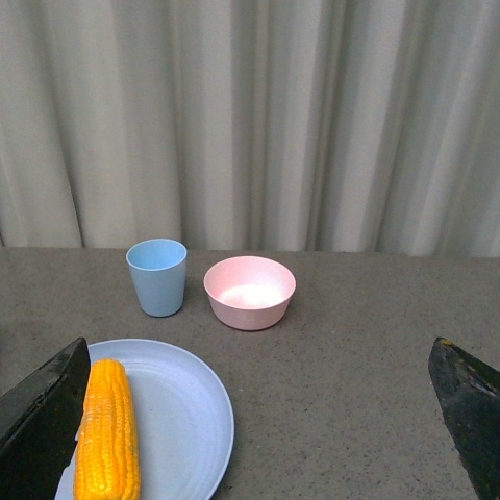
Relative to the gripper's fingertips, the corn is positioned 9.5cm to the left, 22.8cm down and 12.5cm forward.
